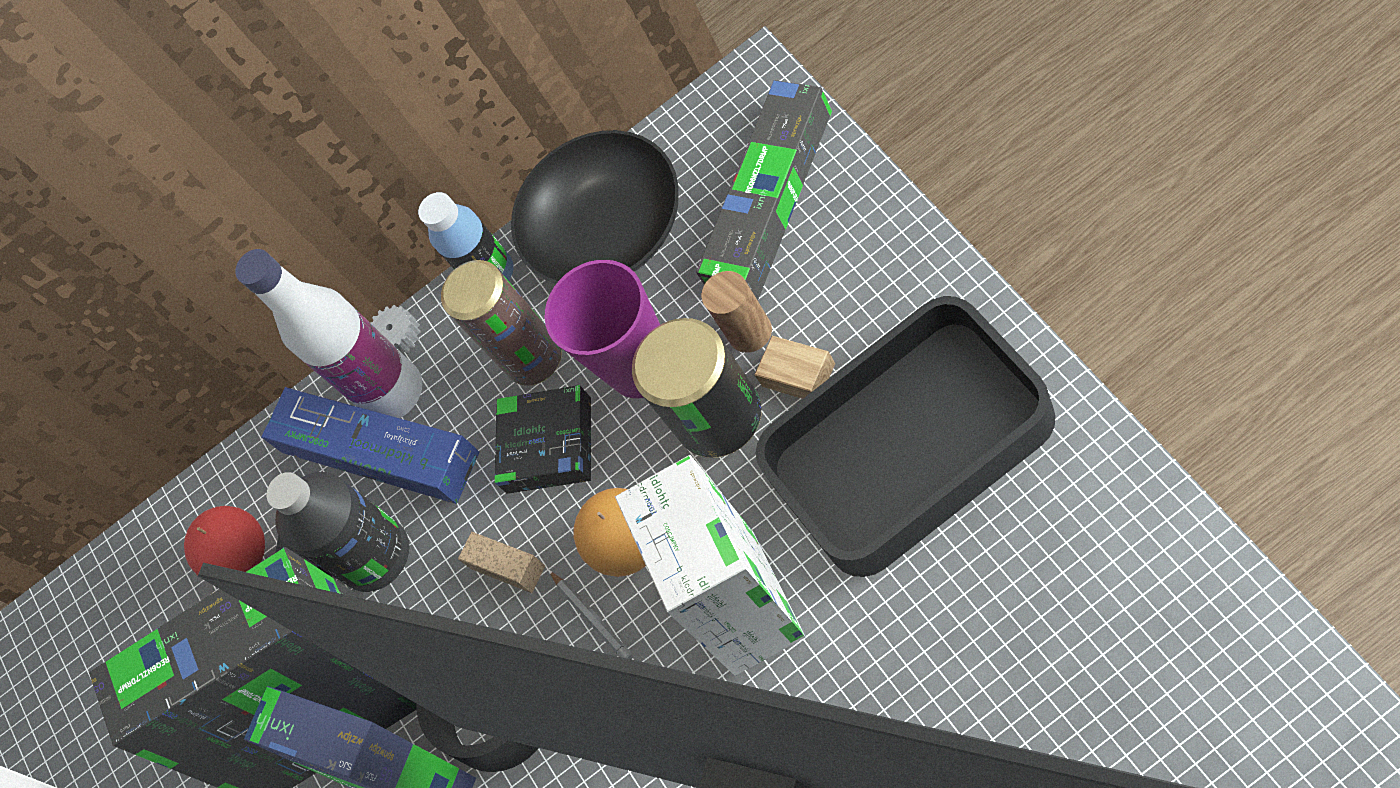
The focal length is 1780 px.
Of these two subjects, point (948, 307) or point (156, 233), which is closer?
point (948, 307)

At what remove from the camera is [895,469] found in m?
1.369

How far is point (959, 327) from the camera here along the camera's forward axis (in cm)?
140.2

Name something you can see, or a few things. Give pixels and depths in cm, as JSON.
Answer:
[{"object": "can", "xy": [697, 387], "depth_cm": 132.8}]

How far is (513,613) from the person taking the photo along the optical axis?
1.423 m

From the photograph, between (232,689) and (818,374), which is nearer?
(232,689)

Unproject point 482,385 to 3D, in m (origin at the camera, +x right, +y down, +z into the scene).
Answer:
(-0.186, -0.007, 1.522)

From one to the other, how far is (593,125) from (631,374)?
635 mm

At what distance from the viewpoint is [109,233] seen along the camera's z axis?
5.613 feet

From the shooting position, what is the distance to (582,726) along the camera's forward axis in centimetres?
107.0

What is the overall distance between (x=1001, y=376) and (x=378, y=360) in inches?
20.02

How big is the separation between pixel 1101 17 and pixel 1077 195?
27.3 cm

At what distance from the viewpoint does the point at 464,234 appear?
1487 millimetres

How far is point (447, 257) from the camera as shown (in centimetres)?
150.5

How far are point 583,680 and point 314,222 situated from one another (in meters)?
1.049

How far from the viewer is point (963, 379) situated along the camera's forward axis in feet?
4.535

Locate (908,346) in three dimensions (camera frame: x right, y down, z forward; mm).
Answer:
(164, -37, 1399)
